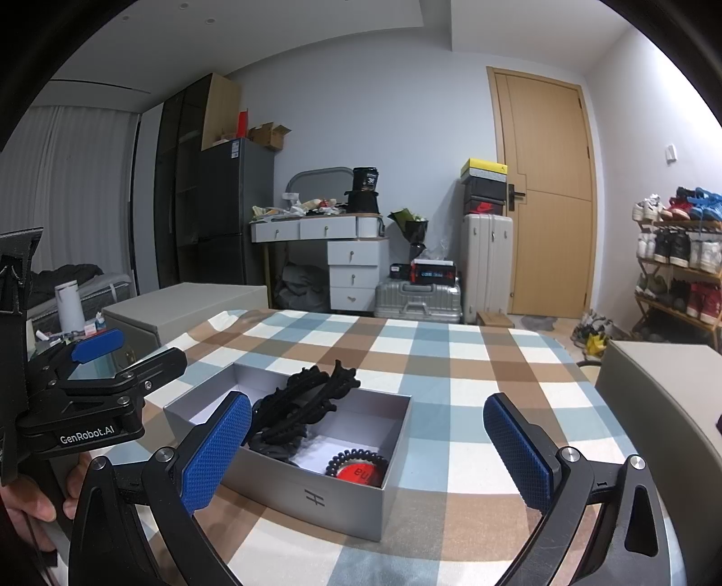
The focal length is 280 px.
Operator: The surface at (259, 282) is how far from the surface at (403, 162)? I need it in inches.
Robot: About 58 in
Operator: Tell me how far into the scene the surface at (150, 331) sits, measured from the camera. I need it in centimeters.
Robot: About 41 cm
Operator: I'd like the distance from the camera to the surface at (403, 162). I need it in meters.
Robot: About 1.90 m
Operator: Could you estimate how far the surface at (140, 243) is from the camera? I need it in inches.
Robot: About 87 in
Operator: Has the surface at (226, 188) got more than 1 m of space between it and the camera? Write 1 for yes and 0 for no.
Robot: 1
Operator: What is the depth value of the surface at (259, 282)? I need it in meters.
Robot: About 2.09 m
